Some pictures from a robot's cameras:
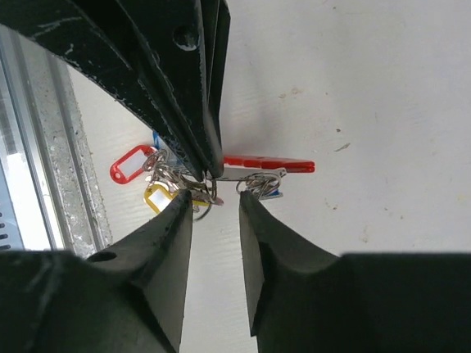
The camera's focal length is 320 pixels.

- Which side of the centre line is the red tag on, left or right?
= left
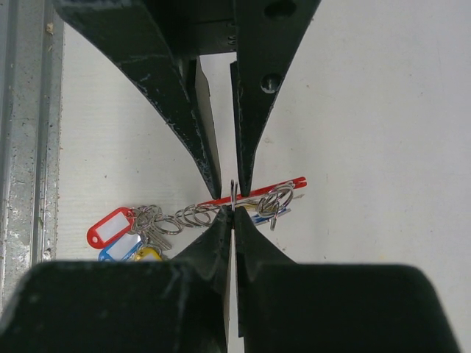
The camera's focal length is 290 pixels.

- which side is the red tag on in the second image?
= left
